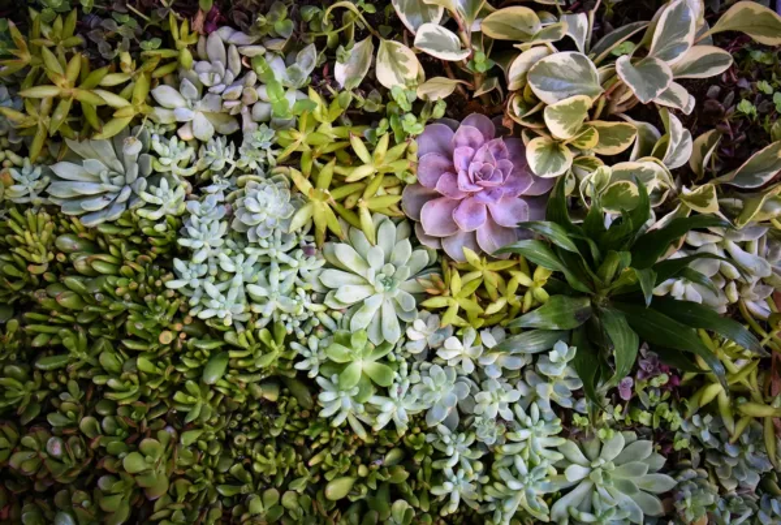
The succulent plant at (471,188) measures 12.3 centimeters across.
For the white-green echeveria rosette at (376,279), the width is 10.6 centimeters.
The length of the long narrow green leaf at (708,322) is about 9.9 centimeters.
